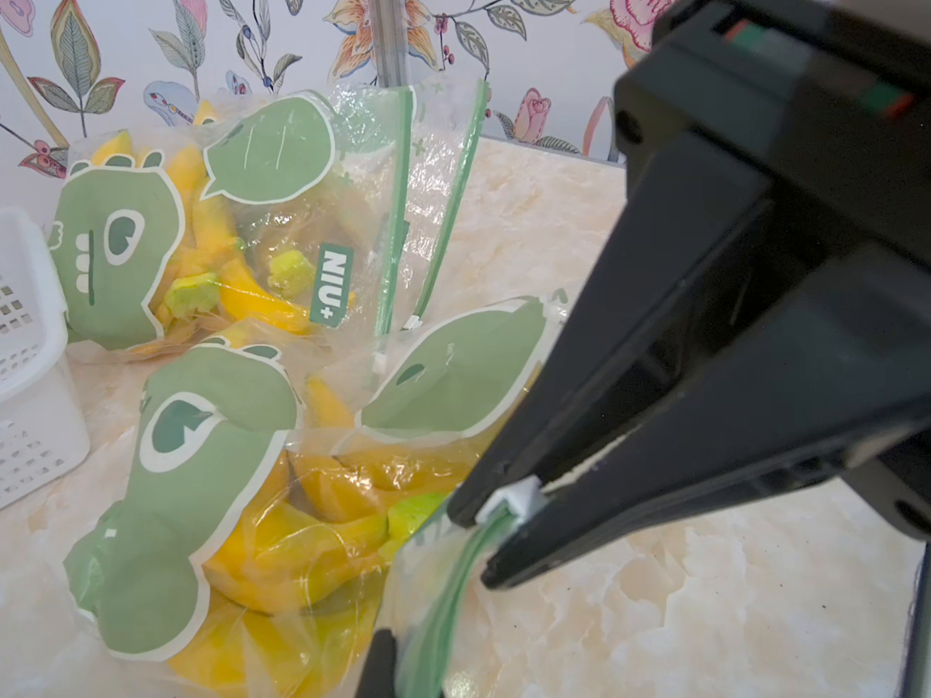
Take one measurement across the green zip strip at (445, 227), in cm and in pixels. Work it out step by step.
True span ≈ 22.3 cm
Endpoints: (420, 317), (487, 82)
Span in pixels = √((487 - 420)² + (317 - 82)²) = 244 px
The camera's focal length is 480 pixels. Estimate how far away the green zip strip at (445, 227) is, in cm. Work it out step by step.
Distance = focal length × true span / span in pixels = 480 × 22.3 / 244 = 43.9 cm
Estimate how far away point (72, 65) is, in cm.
48.1
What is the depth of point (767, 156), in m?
0.07
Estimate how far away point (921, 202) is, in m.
0.06
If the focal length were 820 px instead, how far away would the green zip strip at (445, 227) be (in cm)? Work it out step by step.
Distance = focal length × true span / span in pixels = 820 × 22.3 / 244 = 74.9 cm
